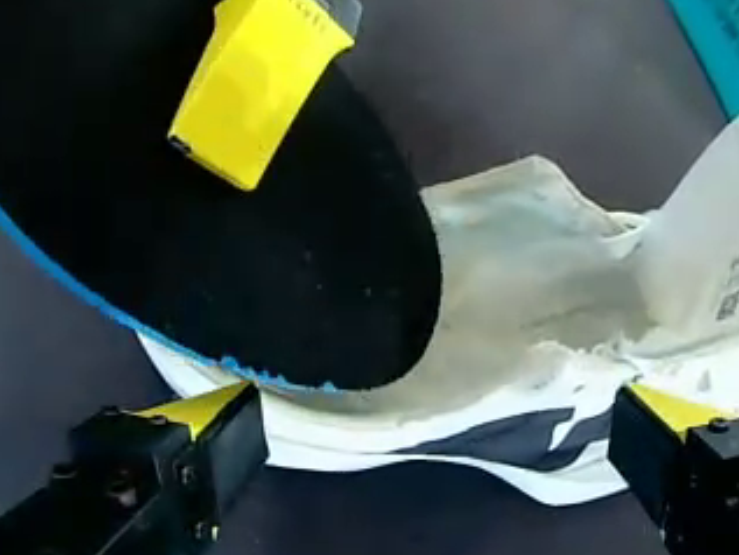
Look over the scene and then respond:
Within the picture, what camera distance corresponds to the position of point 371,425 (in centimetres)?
13.0

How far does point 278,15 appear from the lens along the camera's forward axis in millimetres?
85

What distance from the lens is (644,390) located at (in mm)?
95

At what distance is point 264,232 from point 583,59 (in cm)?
35.6

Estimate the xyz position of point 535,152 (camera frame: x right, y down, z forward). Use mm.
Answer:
(104, -78, 291)

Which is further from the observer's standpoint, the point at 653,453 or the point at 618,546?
the point at 618,546

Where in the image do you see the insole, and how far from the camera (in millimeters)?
[103,82], 73 millimeters

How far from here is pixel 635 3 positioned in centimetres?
41.0

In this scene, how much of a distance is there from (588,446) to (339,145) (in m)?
0.140

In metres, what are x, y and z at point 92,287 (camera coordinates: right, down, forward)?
(-0.043, 0.003, 0.068)

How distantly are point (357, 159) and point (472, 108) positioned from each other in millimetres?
210

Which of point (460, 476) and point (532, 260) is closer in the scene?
point (532, 260)

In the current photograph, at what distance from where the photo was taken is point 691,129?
322 mm

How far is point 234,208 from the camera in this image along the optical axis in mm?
94

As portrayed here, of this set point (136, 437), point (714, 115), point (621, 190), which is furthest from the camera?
point (714, 115)

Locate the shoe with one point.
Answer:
(574,313)

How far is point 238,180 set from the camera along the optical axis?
93 mm

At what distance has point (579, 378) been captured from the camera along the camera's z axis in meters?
0.121
